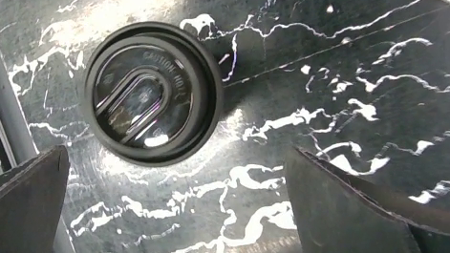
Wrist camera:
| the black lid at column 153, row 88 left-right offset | left: 1.3 cm |
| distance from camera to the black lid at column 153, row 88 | 21.7 cm |
